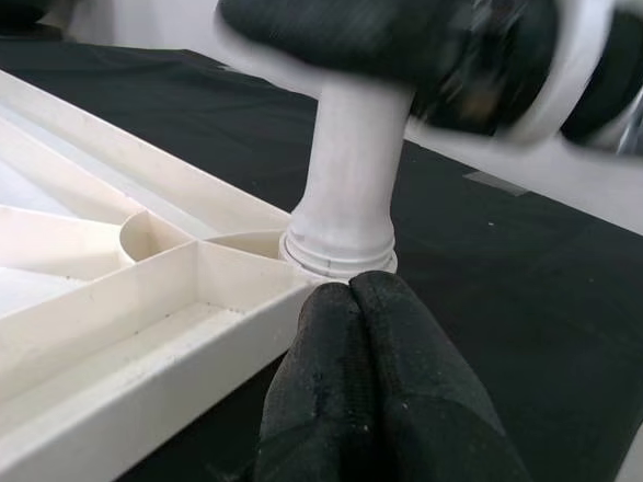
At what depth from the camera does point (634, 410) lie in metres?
0.211

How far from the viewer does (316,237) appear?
7.39 inches

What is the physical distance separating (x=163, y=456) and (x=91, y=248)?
0.318 feet

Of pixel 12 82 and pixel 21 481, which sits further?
pixel 12 82

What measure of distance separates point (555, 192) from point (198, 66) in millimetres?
613

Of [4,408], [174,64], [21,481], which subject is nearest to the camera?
[21,481]

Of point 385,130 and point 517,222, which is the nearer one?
point 385,130

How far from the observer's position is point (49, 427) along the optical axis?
5.37 inches

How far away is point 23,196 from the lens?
10.33 inches

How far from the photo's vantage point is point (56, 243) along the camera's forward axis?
19.5cm

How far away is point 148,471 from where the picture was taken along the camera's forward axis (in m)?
0.137

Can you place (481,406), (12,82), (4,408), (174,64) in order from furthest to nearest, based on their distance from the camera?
(174,64), (12,82), (4,408), (481,406)

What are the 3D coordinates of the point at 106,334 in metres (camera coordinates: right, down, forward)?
(-0.080, 0.035, 0.164)

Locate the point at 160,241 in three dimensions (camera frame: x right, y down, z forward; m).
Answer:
(-0.073, 0.001, 0.201)

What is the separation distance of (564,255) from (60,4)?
3.602 ft

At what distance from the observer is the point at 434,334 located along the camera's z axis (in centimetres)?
7.2

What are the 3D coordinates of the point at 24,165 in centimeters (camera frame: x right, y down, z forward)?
(-18.9, -4.8, 28.4)

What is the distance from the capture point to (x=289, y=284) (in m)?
0.187

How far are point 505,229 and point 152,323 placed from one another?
0.313m

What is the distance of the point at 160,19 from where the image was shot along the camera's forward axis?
868mm

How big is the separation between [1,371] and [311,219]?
0.119 metres

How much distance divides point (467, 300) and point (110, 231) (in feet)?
0.656

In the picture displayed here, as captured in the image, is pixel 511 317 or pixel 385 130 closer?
pixel 385 130
